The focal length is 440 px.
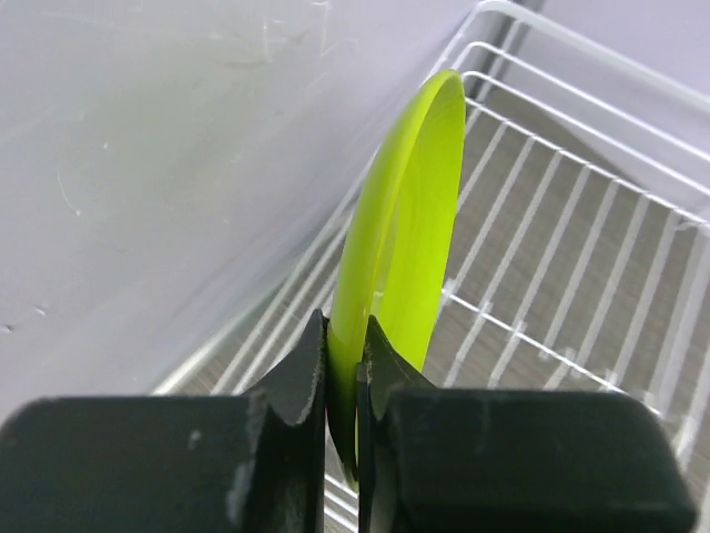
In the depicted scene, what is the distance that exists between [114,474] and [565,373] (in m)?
0.40

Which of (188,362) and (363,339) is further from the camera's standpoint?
(188,362)

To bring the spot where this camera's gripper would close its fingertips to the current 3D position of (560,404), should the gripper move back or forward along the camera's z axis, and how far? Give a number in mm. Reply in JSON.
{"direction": "back", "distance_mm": 115}

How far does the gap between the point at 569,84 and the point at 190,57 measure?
37.8 cm

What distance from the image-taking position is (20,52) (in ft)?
0.39

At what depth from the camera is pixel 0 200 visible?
146mm

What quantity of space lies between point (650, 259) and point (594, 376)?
13.0cm

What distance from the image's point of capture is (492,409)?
34 millimetres

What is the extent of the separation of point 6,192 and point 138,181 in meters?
0.05

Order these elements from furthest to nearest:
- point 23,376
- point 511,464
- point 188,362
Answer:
1. point 188,362
2. point 23,376
3. point 511,464

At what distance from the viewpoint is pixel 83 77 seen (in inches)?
5.43

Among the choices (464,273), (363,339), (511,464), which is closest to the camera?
(511,464)

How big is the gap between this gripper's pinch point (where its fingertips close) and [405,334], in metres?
0.07

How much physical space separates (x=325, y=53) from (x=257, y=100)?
48 mm

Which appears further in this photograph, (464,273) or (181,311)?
(464,273)

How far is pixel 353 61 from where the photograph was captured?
25.8 centimetres

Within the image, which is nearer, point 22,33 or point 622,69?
point 22,33

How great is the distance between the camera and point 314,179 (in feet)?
1.09

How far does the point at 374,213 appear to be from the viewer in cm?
10.1

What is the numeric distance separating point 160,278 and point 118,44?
14.9cm

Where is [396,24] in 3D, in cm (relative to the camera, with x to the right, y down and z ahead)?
(2.5, -15.1, 26.7)

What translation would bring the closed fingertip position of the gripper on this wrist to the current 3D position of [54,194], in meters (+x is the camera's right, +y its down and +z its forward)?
(-0.109, -0.046, 0.011)

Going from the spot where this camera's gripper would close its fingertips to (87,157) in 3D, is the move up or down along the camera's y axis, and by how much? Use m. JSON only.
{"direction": "up", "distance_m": 0.060}

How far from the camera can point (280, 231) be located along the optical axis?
13.88 inches

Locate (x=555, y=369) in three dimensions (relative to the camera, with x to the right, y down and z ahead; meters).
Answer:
(0.169, 0.085, 0.368)

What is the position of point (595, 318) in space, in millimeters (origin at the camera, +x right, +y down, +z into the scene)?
(212, 44, 383)

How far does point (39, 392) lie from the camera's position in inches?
9.57
